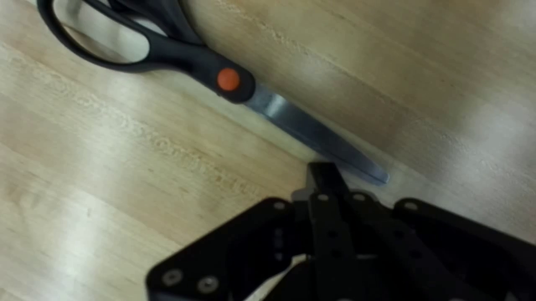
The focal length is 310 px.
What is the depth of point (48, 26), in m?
0.161
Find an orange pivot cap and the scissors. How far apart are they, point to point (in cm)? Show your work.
Orange pivot cap: at (228, 75), depth ≈ 15.3 cm
Scissors: at (179, 52), depth ≈ 15.5 cm
Gap in the image plane ≈ 2.8 cm
Depth gap = 15.5 − 15.3 = 0.2 cm
Total distance = √(gap in the image plane² + depth gap²) = √(2.8² + 0.2²) = 2.8 cm
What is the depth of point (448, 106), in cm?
16.5
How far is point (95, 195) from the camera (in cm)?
18.0
